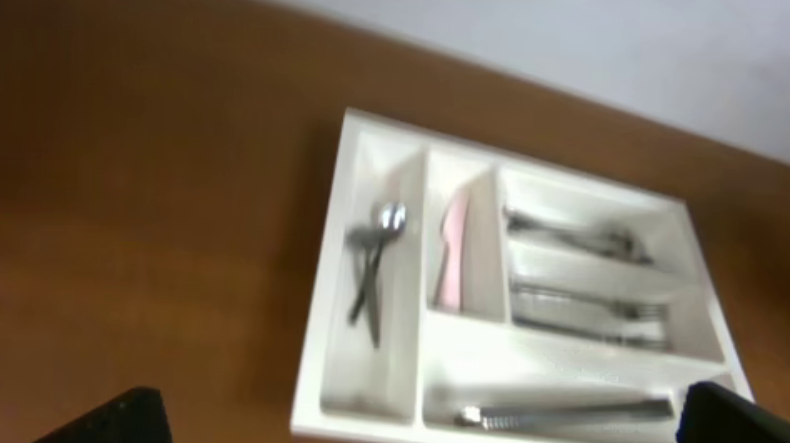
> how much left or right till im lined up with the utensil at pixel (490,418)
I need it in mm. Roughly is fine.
53 millimeters to the right.
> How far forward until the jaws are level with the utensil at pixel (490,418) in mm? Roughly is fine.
Around 273 millimeters forward.
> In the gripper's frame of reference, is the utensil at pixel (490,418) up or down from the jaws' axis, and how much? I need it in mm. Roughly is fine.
Go 284 millimeters down.
